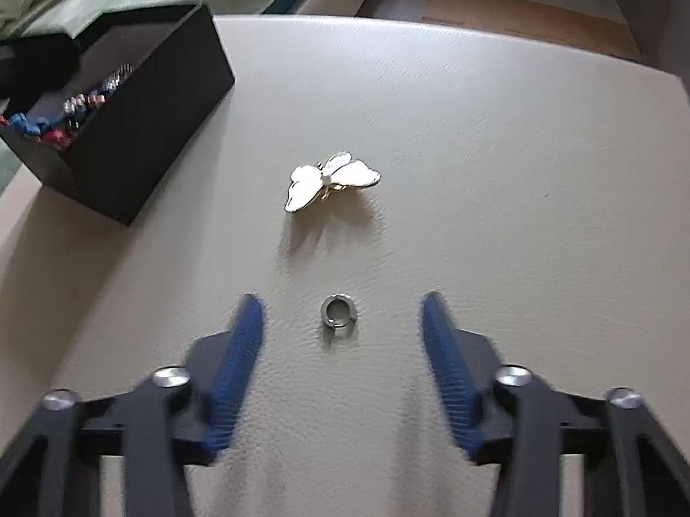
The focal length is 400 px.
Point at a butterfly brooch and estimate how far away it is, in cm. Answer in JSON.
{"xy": [340, 172], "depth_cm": 17.7}
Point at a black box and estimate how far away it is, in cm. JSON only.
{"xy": [119, 155], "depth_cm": 16.4}
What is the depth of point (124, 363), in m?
0.139
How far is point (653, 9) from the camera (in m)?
0.737
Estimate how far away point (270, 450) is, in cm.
11.5
